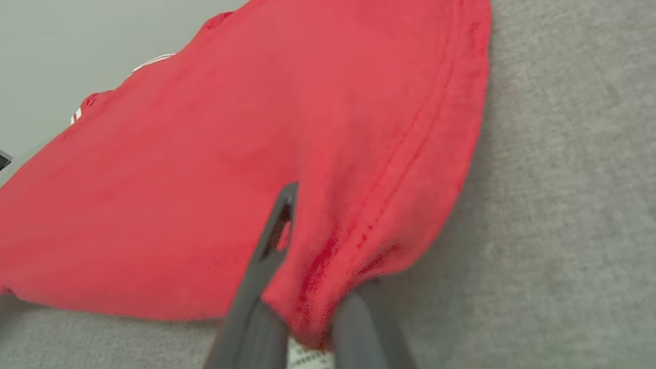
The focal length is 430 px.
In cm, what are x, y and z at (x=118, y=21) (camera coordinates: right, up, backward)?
(-35.7, 27.9, -69.8)

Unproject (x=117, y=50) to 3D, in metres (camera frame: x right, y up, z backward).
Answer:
(-0.385, 0.245, -0.749)

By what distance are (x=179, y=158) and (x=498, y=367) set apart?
0.560ft

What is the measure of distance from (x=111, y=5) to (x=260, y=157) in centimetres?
66.0

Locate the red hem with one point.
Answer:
(370, 211)

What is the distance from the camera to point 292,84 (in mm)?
185

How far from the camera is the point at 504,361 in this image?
4.02 inches

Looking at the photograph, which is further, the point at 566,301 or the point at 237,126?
the point at 237,126

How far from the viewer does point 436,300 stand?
118mm

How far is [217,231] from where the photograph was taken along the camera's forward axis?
0.519 feet

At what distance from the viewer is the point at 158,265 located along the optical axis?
16.1cm

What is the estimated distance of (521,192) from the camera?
0.123m

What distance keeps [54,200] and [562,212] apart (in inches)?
10.09

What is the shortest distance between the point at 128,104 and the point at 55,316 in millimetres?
149

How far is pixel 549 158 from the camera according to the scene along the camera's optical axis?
0.124 metres

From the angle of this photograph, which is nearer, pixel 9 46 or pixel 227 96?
pixel 227 96

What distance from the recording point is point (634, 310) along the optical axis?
0.310ft

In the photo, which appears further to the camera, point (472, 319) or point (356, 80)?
point (356, 80)
